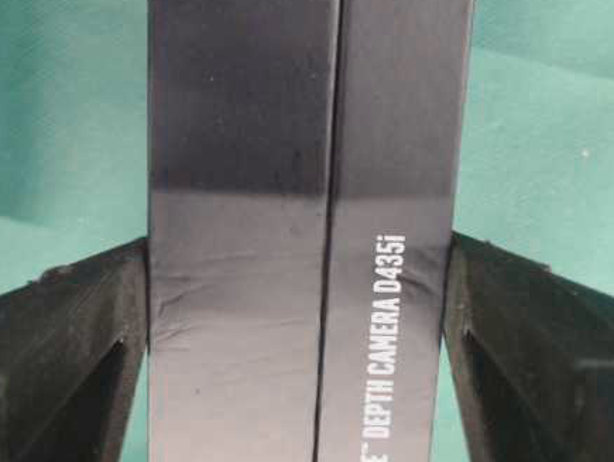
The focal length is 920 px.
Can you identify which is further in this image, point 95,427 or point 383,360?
point 383,360

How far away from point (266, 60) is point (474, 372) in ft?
0.180

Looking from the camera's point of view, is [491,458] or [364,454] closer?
[491,458]

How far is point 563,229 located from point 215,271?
150 mm

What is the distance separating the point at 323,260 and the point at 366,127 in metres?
0.022

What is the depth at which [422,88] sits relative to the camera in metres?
0.137

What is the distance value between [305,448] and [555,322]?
0.064 meters

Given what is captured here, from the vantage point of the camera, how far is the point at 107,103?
0.271m

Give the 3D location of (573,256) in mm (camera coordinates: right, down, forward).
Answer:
(78, 7, 270)

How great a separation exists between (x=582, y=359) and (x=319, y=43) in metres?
0.062

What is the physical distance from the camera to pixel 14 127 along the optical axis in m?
0.276

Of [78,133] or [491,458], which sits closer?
[491,458]

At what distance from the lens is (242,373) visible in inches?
5.95

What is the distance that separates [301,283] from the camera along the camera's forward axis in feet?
0.483

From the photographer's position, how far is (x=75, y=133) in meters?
0.276

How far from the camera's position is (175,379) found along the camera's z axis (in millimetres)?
151

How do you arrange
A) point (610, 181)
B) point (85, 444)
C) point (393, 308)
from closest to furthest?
1. point (85, 444)
2. point (393, 308)
3. point (610, 181)

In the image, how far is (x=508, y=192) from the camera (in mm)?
265

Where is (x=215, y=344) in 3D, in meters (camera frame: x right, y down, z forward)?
(-0.015, 0.018, 0.149)

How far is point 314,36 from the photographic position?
133 mm

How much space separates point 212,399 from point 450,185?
52mm

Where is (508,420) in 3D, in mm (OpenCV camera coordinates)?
(27, 26, 125)

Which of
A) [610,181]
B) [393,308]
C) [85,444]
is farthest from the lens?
[610,181]
